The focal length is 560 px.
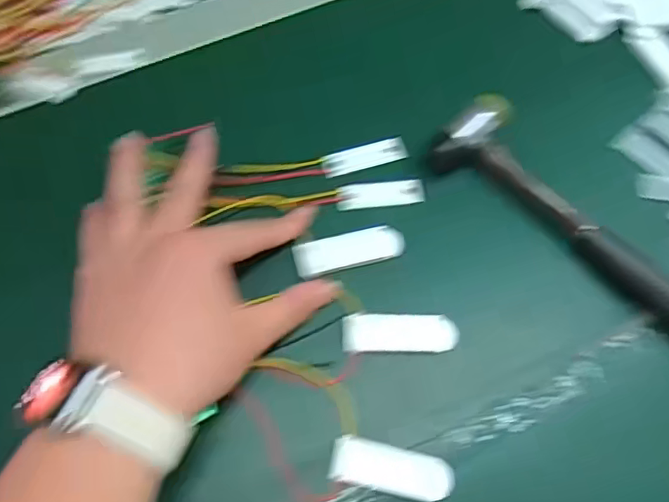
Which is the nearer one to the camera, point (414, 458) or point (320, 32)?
point (414, 458)

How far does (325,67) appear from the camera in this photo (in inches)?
20.51

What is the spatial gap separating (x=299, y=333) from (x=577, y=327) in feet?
0.531

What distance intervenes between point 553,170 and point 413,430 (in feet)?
0.940

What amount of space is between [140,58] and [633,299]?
1.159 feet

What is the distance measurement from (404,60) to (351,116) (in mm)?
70

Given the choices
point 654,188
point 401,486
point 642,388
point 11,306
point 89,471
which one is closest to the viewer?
point 89,471

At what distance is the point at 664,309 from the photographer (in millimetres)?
320

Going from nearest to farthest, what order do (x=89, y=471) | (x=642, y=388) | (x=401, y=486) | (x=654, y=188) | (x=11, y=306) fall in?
(x=89, y=471) → (x=401, y=486) → (x=642, y=388) → (x=654, y=188) → (x=11, y=306)

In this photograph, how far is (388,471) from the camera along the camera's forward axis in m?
0.285

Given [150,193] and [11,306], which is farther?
[11,306]

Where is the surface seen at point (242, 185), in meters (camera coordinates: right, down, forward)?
(-0.057, -0.040, 0.343)

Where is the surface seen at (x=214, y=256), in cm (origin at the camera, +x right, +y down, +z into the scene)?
(-6.0, 0.3, 27.9)

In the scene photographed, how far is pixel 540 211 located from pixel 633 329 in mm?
85

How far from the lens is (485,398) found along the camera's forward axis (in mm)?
304

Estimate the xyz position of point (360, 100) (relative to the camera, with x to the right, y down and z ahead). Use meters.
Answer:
(0.025, -0.143, 0.532)

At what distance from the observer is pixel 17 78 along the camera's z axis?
1.237 feet

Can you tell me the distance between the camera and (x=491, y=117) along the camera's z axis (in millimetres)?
349

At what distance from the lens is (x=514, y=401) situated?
304mm

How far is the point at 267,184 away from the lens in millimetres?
349

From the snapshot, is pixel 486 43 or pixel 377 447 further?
pixel 486 43

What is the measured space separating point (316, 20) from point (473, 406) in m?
0.369

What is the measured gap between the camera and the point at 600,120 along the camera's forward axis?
0.451 meters
